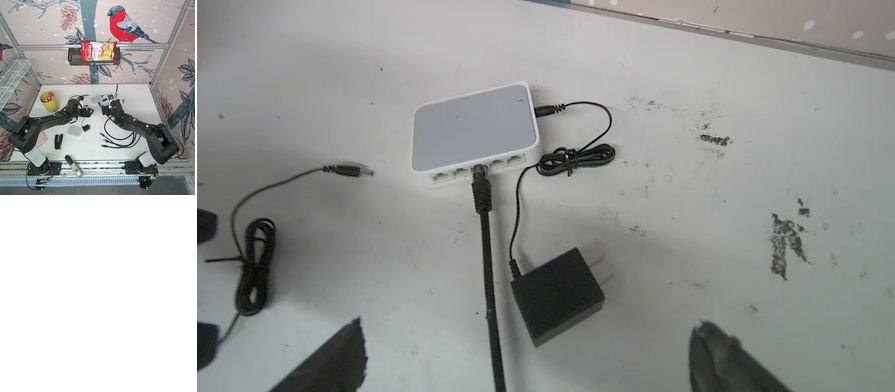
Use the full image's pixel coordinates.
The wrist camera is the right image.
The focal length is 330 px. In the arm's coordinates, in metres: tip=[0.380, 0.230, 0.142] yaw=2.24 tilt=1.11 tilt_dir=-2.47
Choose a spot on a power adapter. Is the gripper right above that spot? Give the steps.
Power adapter: pixel (557, 296)
Going straight down, the gripper lands at: (527, 378)
Offset right in the image ≈ 0.018 m
Offset up in the image ≈ 0.038 m
Image right, in the arm's axes = (cos(yaw), sin(yaw)) = (cos(2.24), sin(2.24)) = (-0.620, 0.784)
Image up, in the arm's axes = (-sin(yaw), cos(yaw)) = (-0.784, -0.620)
Move = offset right × image right + offset up × image up = 0.018 × (-0.620, 0.784) + 0.038 × (-0.784, -0.620) = (-0.041, -0.009) m
New position = tip + move = (0.380, 0.230) + (-0.041, -0.009) = (0.339, 0.221) m
Length of the move = √((-0.041)² + (-0.009)²) = 0.042 m
Lined up (within 0.02 m)? 0.042 ≥ 0.02, so no
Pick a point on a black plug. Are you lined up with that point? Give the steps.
Black plug: pixel (481, 180)
Going straight down, the gripper lands at: (527, 378)
Offset right in the image ≈ -0.034 m
Offset up in the image ≈ 0.118 m
Image right, in the arm's axes = (cos(yaw), sin(yaw)) = (cos(2.24), sin(2.24)) = (-0.620, 0.784)
Image up, in the arm's axes = (-sin(yaw), cos(yaw)) = (-0.784, -0.620)
Move = offset right × image right + offset up × image up = -0.034 × (-0.620, 0.784) + 0.118 × (-0.784, -0.620) = (-0.071, -0.100) m
New position = tip + move = (0.380, 0.230) + (-0.071, -0.100) = (0.309, 0.130) m
Length of the move = √((-0.071)² + (-0.100)²) = 0.123 m
Lined up (within 0.02 m)? 0.123 ≥ 0.02, so no
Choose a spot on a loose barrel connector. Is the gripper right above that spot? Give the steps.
Loose barrel connector: pixel (348, 170)
Going straight down, the gripper lands at: (527, 378)
Offset right in the image ≈ -0.145 m
Offset up in the image ≈ 0.135 m
Image right, in the arm's axes = (cos(yaw), sin(yaw)) = (cos(2.24), sin(2.24)) = (-0.620, 0.784)
Image up, in the arm's axes = (-sin(yaw), cos(yaw)) = (-0.784, -0.620)
Move = offset right × image right + offset up × image up = -0.145 × (-0.620, 0.784) + 0.135 × (-0.784, -0.620) = (-0.016, -0.197) m
New position = tip + move = (0.380, 0.230) + (-0.016, -0.197) = (0.364, 0.033) m
Length of the move = √((-0.016)² + (-0.197)²) = 0.198 m
Lined up (within 0.02 m)? 0.198 ≥ 0.02, so no
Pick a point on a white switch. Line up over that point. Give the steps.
White switch: pixel (476, 131)
Going straight down, the gripper lands at: (527, 378)
Offset right in the image ≈ -0.040 m
Offset up in the image ≈ 0.155 m
Image right, in the arm's axes = (cos(yaw), sin(yaw)) = (cos(2.24), sin(2.24)) = (-0.620, 0.784)
Image up, in the arm's axes = (-sin(yaw), cos(yaw)) = (-0.784, -0.620)
Move = offset right × image right + offset up × image up = -0.040 × (-0.620, 0.784) + 0.155 × (-0.784, -0.620) = (-0.097, -0.127) m
New position = tip + move = (0.380, 0.230) + (-0.097, -0.127) = (0.283, 0.103) m
Length of the move = √((-0.097)² + (-0.127)²) = 0.160 m
Already lined up (within 0.02 m)? 0.160 ≥ 0.02, so no
